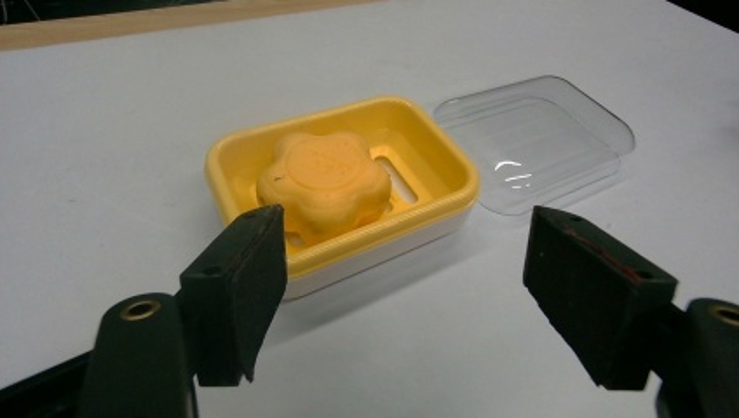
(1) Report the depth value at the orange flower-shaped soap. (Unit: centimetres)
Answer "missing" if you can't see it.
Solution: roughly 17.5 cm
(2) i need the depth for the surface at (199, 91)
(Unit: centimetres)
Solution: roughly 28.0 cm
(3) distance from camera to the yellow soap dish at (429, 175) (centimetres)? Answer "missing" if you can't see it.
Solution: roughly 22.7 cm
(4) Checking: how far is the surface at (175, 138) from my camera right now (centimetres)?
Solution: roughly 24.7 cm
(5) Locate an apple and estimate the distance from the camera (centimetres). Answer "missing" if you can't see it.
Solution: missing
